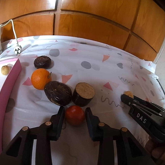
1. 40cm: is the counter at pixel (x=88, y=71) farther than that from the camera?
no
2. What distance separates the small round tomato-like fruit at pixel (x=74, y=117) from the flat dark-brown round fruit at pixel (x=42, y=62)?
~14.0cm
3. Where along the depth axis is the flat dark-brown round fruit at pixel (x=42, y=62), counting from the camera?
Estimated at 15.9cm.
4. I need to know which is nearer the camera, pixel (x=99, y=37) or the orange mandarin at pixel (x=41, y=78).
The orange mandarin at pixel (x=41, y=78) is nearer the lens.
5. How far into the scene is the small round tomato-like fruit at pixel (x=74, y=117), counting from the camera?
It's roughly 9.6cm from the lens.
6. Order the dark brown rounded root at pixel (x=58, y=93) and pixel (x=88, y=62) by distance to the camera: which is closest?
the dark brown rounded root at pixel (x=58, y=93)
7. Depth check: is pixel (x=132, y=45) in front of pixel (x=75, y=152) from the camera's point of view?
no
